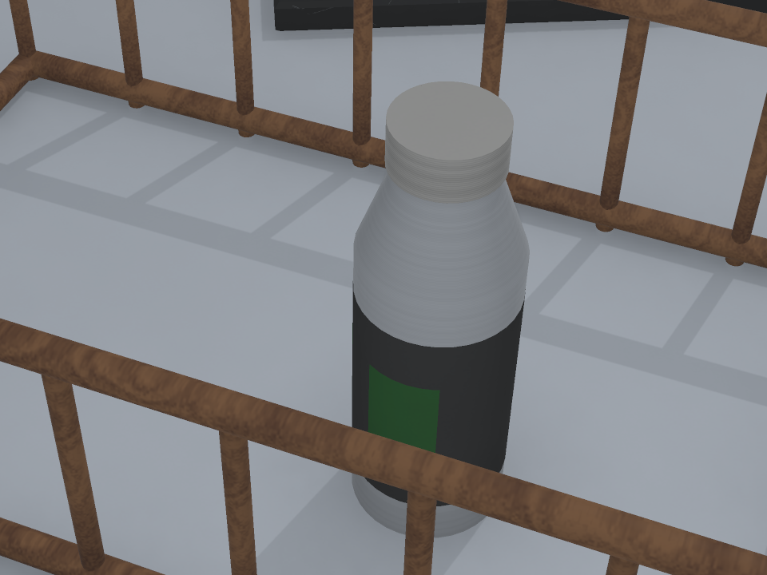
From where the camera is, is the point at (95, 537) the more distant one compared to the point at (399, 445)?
Yes.
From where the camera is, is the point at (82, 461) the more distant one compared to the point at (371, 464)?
Yes.
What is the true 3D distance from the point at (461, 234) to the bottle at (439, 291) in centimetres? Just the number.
1.6
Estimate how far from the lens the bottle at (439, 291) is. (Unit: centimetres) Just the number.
35.6
